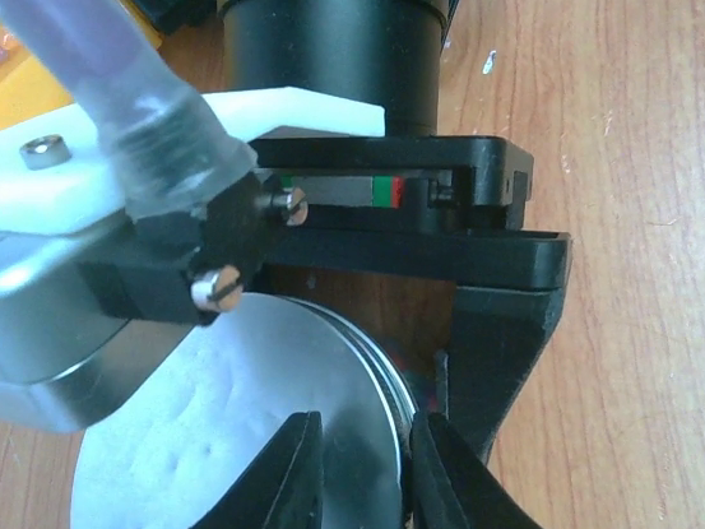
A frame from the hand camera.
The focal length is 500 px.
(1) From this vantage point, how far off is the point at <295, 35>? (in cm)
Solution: 10.9
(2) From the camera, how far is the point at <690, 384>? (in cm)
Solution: 13.4
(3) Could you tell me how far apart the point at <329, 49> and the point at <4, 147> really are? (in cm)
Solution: 6.5
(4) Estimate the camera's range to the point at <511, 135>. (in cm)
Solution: 17.3
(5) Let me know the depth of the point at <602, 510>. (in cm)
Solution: 13.4
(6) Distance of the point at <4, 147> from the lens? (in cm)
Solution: 7.5
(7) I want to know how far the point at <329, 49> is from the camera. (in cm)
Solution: 10.9
